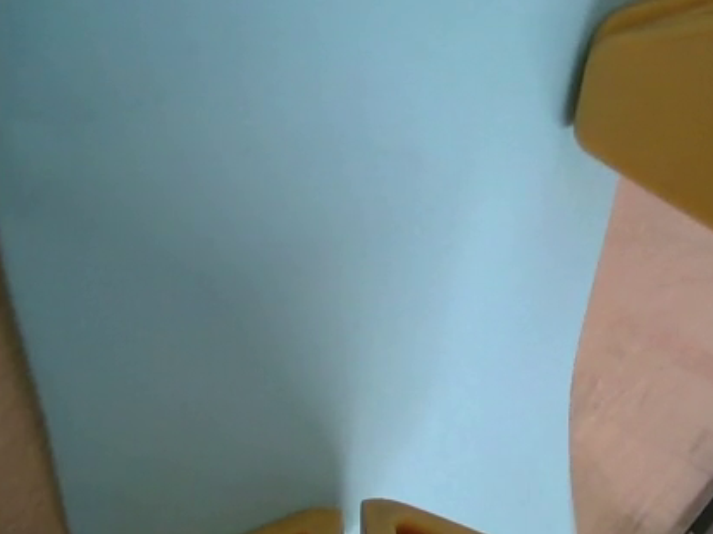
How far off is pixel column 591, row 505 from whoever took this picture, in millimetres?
211 millimeters
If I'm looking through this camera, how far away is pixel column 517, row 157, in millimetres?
91 millimeters
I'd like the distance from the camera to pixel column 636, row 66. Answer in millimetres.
85 millimeters
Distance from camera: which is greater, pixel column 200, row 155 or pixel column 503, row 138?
pixel column 503, row 138
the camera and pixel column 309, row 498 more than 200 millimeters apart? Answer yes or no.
no
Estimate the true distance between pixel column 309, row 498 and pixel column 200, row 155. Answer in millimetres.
50 millimeters
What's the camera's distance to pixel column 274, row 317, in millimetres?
69 millimeters
